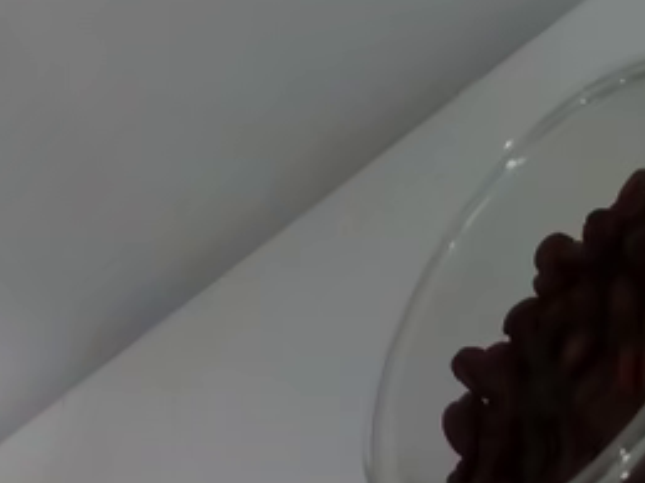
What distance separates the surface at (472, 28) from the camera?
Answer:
47.5 cm
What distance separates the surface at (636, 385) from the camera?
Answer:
21.2 cm
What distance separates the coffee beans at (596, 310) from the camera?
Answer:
23.2 cm
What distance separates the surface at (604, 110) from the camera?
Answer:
23.4 cm
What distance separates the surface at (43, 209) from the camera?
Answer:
57.0 cm
